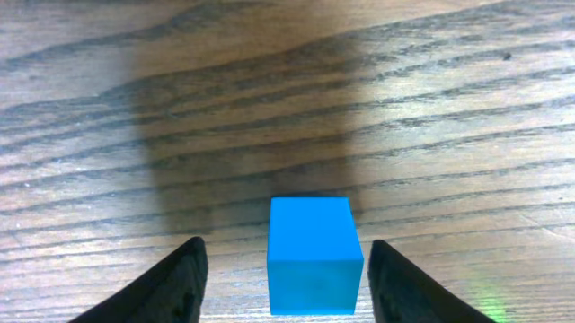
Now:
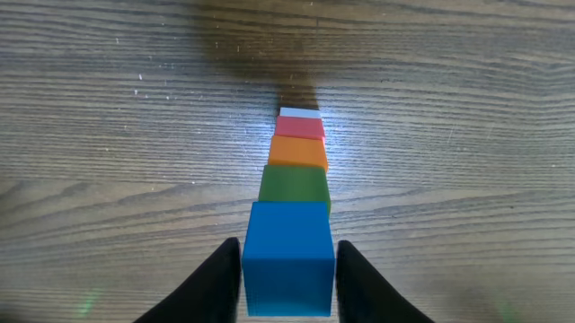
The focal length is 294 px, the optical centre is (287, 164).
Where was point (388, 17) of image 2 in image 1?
out of view
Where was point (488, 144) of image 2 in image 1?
out of view
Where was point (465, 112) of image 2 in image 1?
out of view
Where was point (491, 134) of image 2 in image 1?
out of view
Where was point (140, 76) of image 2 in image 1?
out of view
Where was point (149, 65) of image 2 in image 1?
out of view
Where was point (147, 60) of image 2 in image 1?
out of view
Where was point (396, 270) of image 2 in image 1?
[242, 258]
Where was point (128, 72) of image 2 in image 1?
out of view
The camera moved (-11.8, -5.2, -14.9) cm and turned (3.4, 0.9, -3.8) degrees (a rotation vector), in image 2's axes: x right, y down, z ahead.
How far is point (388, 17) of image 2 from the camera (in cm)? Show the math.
In image 1: out of view, so can't triangulate
Depth by eye ≈ 16.8 cm
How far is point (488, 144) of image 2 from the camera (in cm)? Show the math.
In image 1: out of view, so can't triangulate
Depth by eye ≈ 20.2 cm
